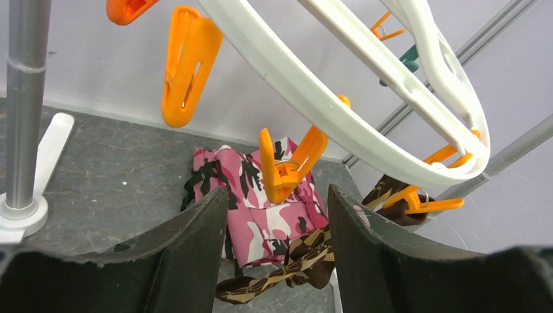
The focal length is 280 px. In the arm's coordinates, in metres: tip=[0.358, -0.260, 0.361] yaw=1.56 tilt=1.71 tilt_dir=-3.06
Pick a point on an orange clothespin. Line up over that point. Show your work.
Orange clothespin: pixel (194, 34)
Where the gripper would land: (277, 192)
Offset right in the picture ≈ -0.068 m
Offset up in the picture ≈ 0.027 m
Picture right, in the arm's axes = (cos(yaw), sin(yaw)) = (cos(1.56), sin(1.56)) = (0.011, 1.000)
Picture up, in the arm's axes = (-sin(yaw), cos(yaw)) = (-1.000, 0.011)
Move = offset right * picture right + offset up * picture up = -0.068 * (0.011, 1.000) + 0.027 * (-1.000, 0.011) = (-0.028, -0.068) m
New position = tip + move = (0.358, -0.260) + (-0.028, -0.068) = (0.330, -0.328) m
Distance to move = sqrt((-0.028)^2 + (-0.068)^2) = 0.074 m
Already lined up (within 0.02 m)? 0.074 >= 0.02, so no
